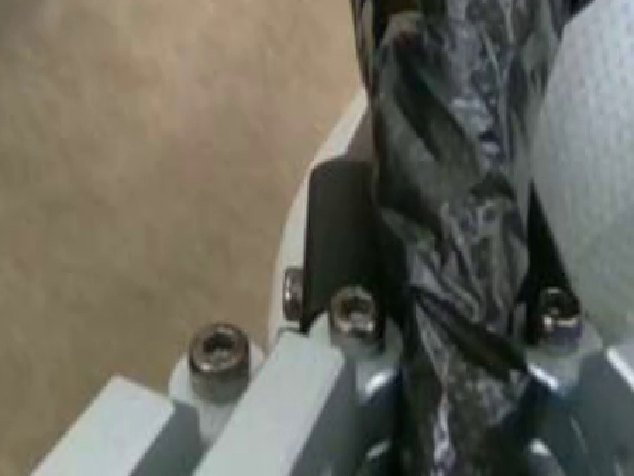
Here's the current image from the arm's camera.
What is the depth value of the spot at <159, 265>? Give it in centimetres. Round it.
Answer: roughly 43 cm
what's the real distance the spot at <193, 3> to the black bag near <461, 207>
Give it in centimetres. Round it.
Answer: roughly 43 cm
Measured from the camera, is the spot at <131, 234> farther than the black bag near <461, 207>? Return a boolean.
Answer: true
